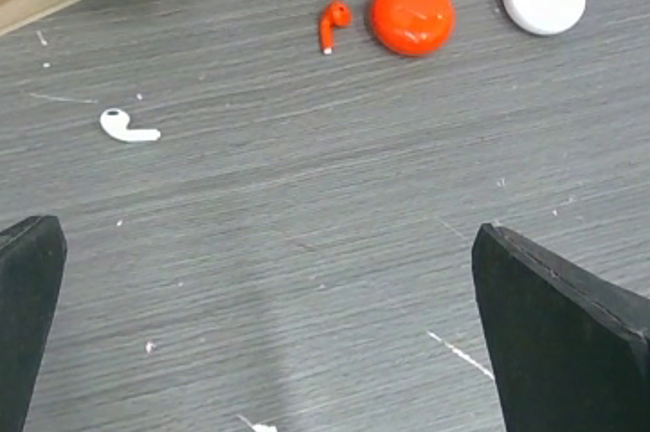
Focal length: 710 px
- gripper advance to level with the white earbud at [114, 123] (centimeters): 17.2
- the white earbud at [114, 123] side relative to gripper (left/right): left
